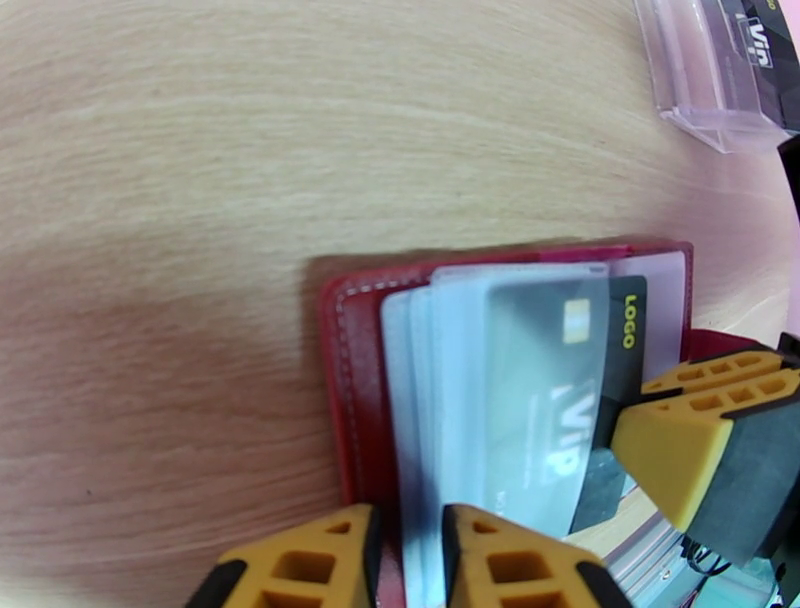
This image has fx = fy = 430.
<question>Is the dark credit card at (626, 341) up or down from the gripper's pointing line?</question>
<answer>Up</answer>
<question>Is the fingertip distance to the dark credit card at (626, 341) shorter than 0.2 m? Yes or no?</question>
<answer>Yes</answer>
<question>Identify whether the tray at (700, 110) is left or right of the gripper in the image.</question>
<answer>Right</answer>
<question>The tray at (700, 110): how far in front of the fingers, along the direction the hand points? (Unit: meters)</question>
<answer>About 0.099 m</answer>
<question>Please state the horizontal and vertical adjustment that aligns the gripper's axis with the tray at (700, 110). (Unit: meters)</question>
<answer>0.129 m to the right, then 0.103 m up</answer>
